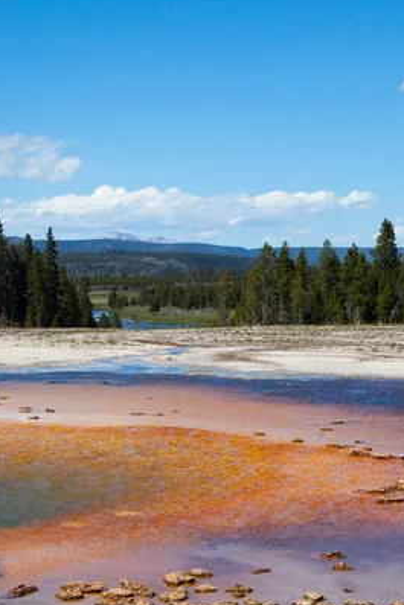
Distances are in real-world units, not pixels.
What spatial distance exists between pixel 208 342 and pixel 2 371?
25064mm

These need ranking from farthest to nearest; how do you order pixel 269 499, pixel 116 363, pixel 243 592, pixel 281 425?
pixel 116 363, pixel 281 425, pixel 269 499, pixel 243 592

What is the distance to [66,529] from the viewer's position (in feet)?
49.3

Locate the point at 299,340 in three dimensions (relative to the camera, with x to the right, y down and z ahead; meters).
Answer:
(7.65, 3.01, 66.63)

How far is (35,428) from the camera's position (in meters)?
25.2

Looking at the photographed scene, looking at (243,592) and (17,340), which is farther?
(17,340)

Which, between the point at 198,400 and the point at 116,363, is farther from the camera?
the point at 116,363

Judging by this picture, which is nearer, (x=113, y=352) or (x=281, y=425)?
(x=281, y=425)

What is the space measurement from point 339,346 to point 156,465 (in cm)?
3986

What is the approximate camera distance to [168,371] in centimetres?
4333

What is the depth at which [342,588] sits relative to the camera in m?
11.8

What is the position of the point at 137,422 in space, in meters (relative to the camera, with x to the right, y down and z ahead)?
(-2.01, 3.79, 26.62)

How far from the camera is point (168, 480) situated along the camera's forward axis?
62.2 ft

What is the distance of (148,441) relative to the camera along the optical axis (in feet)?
77.8

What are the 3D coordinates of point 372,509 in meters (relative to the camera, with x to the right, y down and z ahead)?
(3.30, 4.00, 16.28)

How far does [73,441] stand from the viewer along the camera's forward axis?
23.5 meters

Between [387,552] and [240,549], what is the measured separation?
7.85ft

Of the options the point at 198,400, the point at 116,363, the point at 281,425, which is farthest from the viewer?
the point at 116,363

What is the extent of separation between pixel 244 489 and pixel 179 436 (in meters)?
6.52

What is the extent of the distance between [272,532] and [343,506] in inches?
89.5

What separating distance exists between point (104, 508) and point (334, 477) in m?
5.50

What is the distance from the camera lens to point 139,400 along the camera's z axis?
3212 cm

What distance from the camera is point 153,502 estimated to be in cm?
1707
